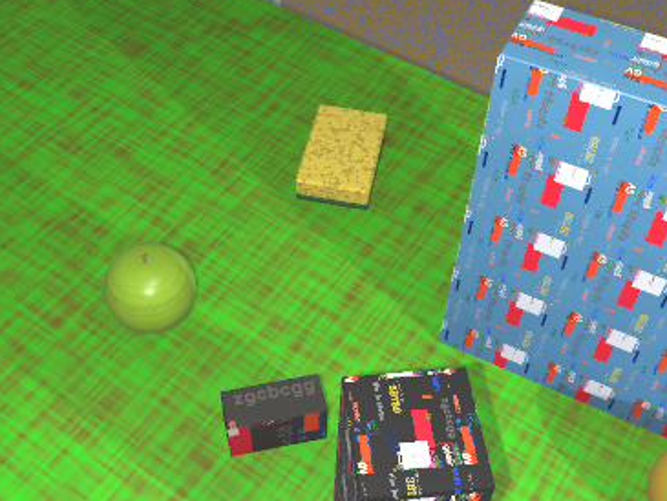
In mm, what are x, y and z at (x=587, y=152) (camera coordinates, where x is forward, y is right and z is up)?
(542, 145, 56)

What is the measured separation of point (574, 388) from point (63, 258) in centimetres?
42.6

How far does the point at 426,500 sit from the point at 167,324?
0.30 meters

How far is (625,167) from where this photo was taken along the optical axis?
21.13 inches

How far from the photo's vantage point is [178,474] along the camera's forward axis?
26.27 inches

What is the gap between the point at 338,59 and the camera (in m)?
0.96

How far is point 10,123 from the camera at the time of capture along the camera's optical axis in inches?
34.89

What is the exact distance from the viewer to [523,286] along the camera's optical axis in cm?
65.0

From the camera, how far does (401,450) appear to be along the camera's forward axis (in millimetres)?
479

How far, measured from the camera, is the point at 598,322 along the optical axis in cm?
64.2

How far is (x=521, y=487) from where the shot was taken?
2.200 ft

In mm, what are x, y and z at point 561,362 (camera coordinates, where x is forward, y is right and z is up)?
(691, 166, -82)

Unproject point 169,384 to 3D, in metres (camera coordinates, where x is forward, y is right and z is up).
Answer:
(0.713, -0.126, -0.103)

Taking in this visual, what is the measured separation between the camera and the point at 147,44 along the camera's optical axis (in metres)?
0.96
